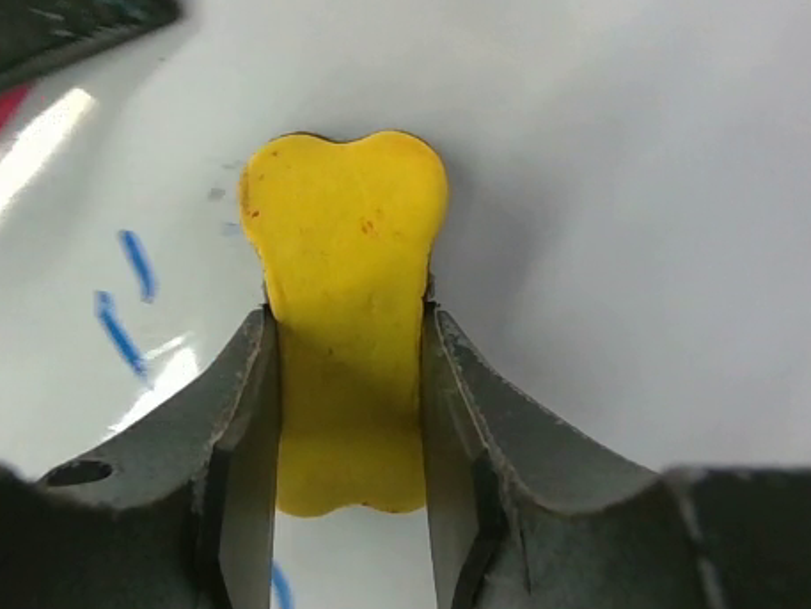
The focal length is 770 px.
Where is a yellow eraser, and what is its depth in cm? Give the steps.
Location: (343, 201)
Edges: (342, 144), (355, 502)
Size in the image = √((355 − 342)² + (502 − 144)²) = 358 px
Real size ≈ 6.5 cm
Distance from the camera = focal length × real size / size in the image = 770 × 6.5 / 358 = 14.0 cm
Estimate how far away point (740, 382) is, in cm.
16.0
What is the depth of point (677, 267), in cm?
15.7
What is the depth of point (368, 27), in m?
0.15
